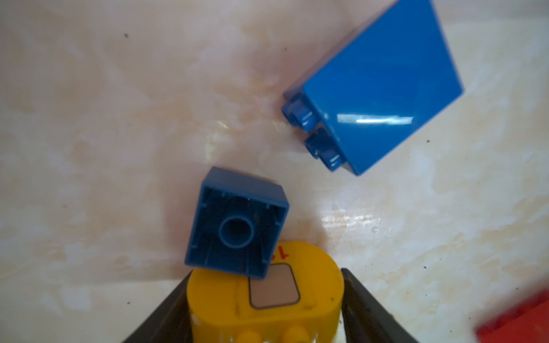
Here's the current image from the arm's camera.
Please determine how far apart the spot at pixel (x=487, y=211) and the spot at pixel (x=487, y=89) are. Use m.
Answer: 0.065 metres
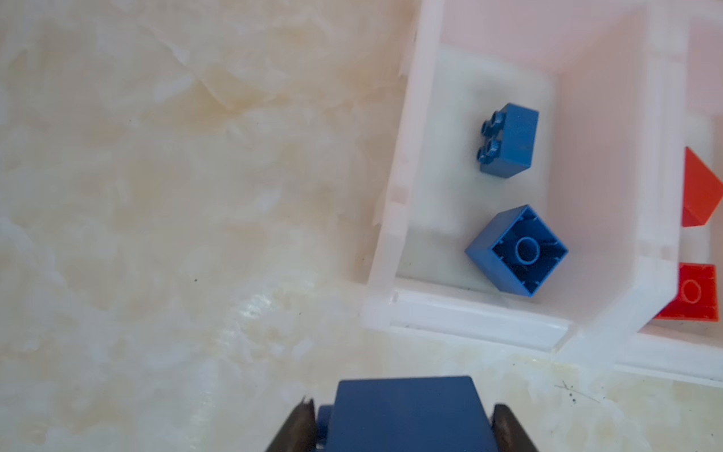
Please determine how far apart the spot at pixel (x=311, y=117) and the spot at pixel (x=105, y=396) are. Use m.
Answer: 0.176 metres
